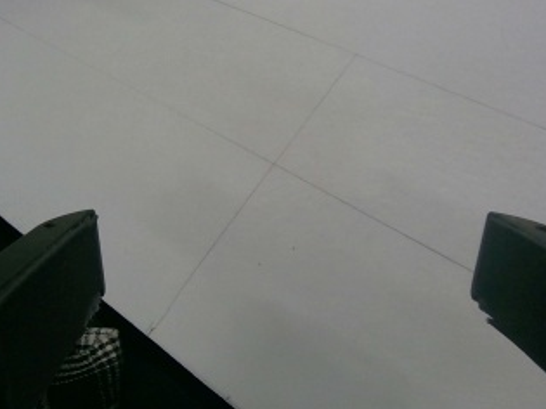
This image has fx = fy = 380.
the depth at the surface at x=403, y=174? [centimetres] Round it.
20
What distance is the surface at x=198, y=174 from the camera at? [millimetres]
210
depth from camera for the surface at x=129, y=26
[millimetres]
264
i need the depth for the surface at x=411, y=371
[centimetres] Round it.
16
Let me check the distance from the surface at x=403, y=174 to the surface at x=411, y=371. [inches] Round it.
4
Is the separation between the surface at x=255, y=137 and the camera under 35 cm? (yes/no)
Yes
